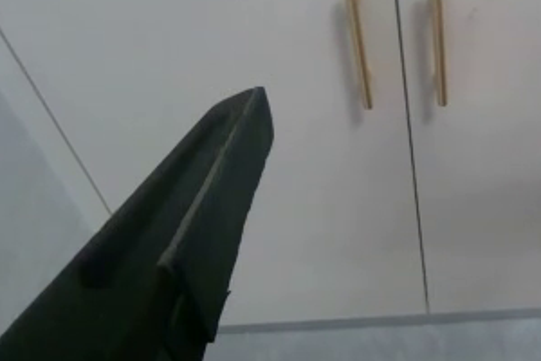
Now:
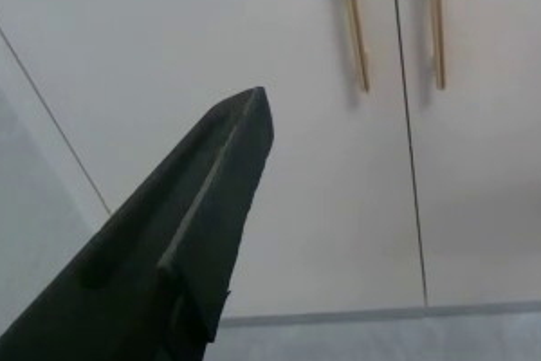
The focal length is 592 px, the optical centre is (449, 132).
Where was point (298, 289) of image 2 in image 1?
[302, 296]
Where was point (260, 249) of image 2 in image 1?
[265, 258]
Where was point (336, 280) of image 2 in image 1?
[339, 288]
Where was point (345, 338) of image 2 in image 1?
[348, 343]
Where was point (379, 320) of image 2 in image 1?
[381, 325]
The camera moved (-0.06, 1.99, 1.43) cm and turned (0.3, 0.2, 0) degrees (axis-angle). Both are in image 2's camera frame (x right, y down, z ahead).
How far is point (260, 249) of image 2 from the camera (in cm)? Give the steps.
Same point in image 1: (265, 258)
Lens distortion: small
Corrected for the turn = (265, 258) rotated by (-0.3, -0.2, 0) degrees = (263, 261)
Shift in y = 261 - 249 = 12 px
Pixels from centre = 261 - 132 = 129 px
Depth = (focal length * move down - pixels from centre * move ahead) / shift = (592 * 1.99 - 129 * 1.43) / 12 = (1178.08 - 184.47) / 12 = 993.61 / 12 = 82.8 cm
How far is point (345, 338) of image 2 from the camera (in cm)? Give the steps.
Same point in image 1: (348, 343)
Lens distortion: small
Corrected for the turn = (348, 343) rotated by (-0.3, -0.2, 0) degrees = (346, 347)
Shift in y = 347 - 338 = 9 px, too small to triangulate
Depth: about 102.7 cm
